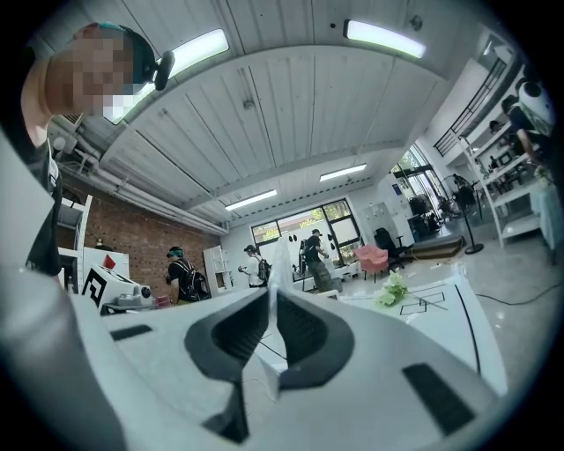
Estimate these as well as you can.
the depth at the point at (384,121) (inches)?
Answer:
68.9 inches
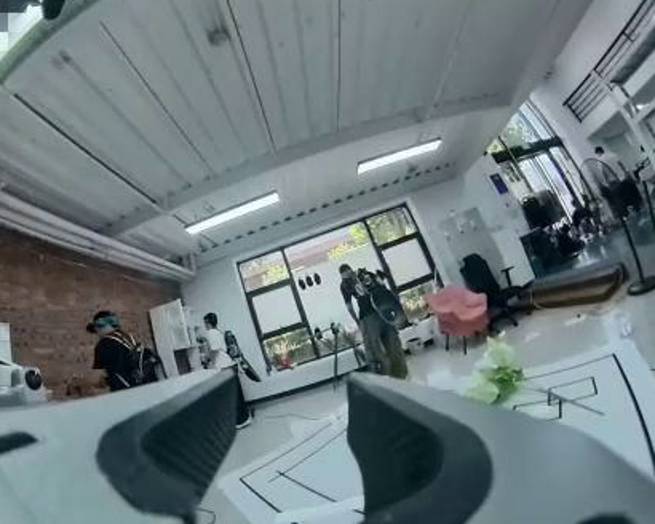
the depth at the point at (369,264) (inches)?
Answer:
162.8 inches
